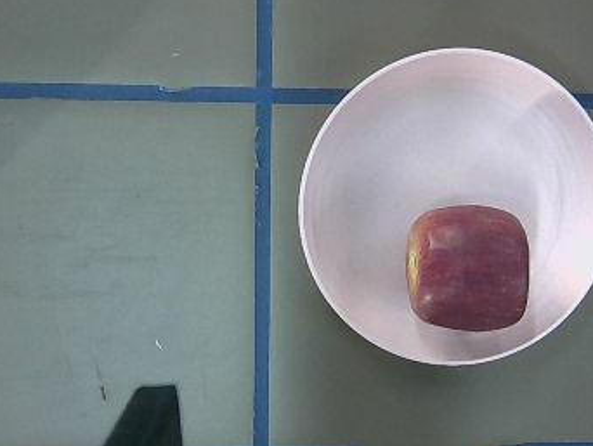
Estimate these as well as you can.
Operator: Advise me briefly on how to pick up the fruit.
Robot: Grip its sides gently to avoid bruising.
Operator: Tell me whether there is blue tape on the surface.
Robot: Yes, there is.
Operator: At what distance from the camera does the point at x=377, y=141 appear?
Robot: 50.2 centimeters
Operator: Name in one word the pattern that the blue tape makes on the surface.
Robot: Grid
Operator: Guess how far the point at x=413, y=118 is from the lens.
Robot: 50.2 centimeters
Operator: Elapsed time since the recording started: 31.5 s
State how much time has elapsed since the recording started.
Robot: 31.5 seconds have elapsed since the recording started.
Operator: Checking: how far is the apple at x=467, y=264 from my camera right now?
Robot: 44.1 centimeters
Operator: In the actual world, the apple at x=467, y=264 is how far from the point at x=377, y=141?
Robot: 10.5 centimeters
